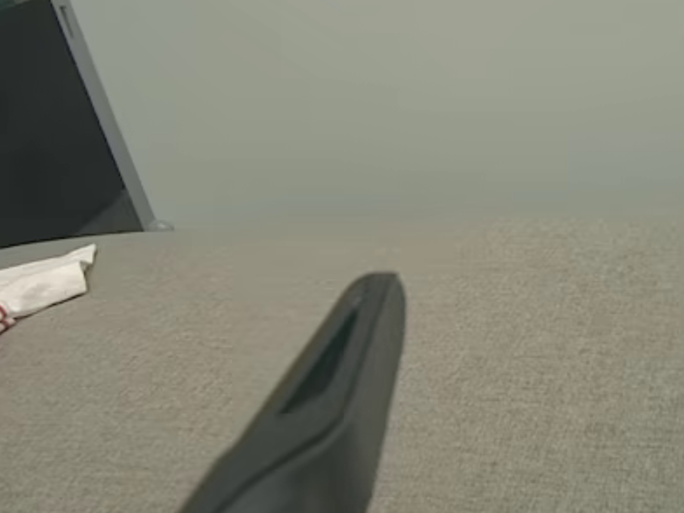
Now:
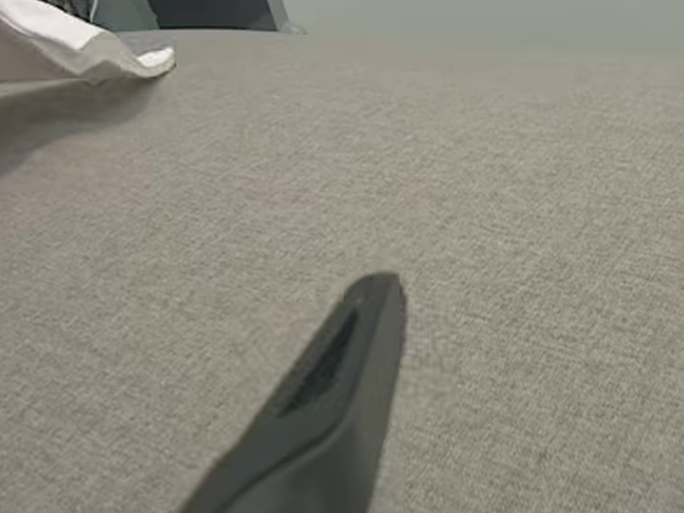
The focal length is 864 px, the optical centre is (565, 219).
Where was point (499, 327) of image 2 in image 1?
[446, 402]
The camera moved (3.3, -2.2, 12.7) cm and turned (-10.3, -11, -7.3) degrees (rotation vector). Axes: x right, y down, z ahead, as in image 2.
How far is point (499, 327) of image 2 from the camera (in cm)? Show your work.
Same point in image 1: (446, 402)
Lens distortion: small
Without the rotation = (446, 402) rotated by (10.3, 11, 7.3) degrees = (602, 237)
Disparity in x = 602 - 499 = 103 px
Pixels from centre = 602 - 565 = 37 px
Depth = (focal length * move right - pixels from centre * move ahead) / disparity = (864 * 3.3 - 37 * 12.7) / 103 = (2851.2 - 469.9) / 103 = 2381.3 / 103 = 23.1 cm
